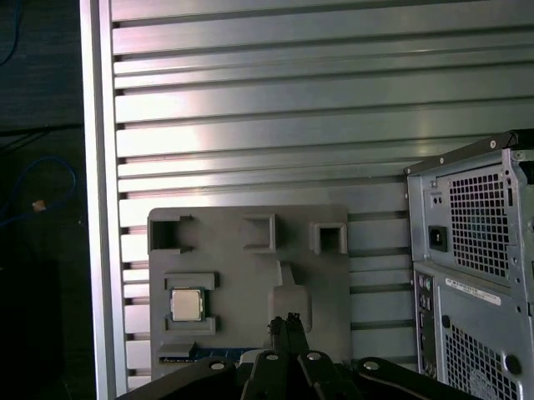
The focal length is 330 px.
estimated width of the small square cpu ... 0.035 m
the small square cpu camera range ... 0.348 m
